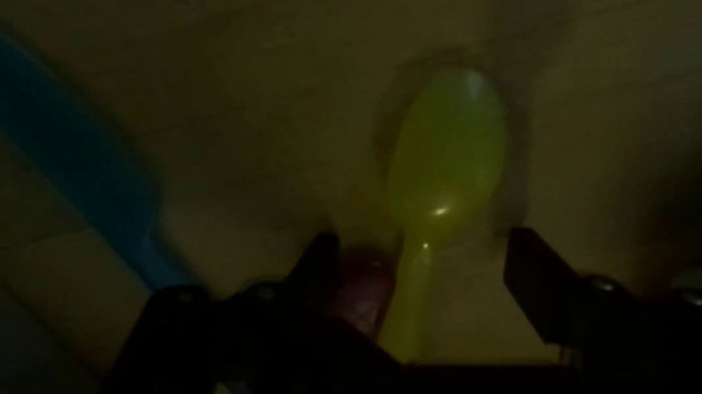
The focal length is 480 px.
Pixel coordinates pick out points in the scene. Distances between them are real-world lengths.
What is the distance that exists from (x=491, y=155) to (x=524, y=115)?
0.021m

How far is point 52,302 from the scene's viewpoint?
0.153 metres

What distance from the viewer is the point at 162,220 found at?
0.142 meters

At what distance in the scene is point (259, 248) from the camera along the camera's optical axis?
15.5 centimetres

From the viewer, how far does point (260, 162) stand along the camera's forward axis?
0.135 m

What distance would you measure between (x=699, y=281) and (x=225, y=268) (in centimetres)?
15.4

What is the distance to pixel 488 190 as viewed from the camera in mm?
132

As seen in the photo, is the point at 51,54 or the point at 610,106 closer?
the point at 51,54

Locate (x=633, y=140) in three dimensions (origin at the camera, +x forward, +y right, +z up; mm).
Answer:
(152, 86, 17)

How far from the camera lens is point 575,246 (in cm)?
17.9

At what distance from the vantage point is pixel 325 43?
0.117 meters

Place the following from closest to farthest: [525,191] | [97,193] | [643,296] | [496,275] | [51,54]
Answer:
[51,54], [97,193], [525,191], [496,275], [643,296]

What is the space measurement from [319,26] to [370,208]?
0.195 feet

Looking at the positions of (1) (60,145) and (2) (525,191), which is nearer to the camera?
(1) (60,145)

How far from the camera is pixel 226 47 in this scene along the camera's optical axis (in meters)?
0.114

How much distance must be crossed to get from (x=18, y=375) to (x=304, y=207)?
91 millimetres

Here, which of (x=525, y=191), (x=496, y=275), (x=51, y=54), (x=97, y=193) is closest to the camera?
(x=51, y=54)

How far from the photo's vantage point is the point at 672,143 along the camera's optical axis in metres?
0.156

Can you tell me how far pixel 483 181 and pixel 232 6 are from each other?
0.076 meters

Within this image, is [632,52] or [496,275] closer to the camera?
[632,52]

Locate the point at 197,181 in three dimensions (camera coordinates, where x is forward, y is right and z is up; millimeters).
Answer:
(135, -44, 4)

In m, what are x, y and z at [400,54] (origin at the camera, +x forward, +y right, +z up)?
(0.122, 0.012, 0.036)

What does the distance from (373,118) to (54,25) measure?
0.078 metres
